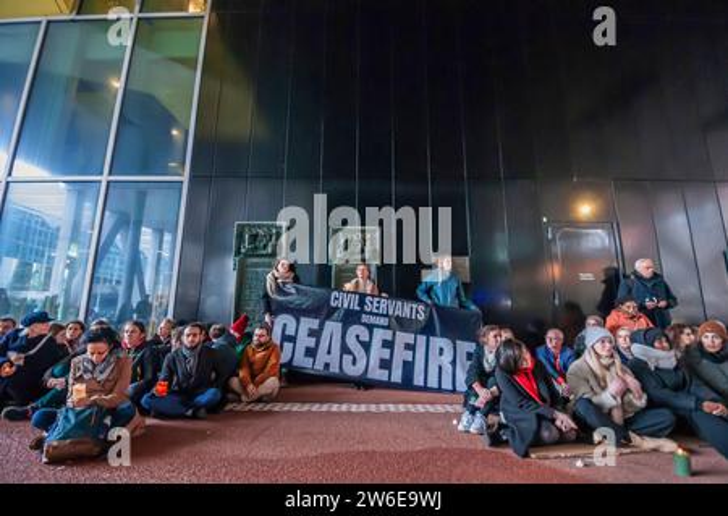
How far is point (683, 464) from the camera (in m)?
2.062
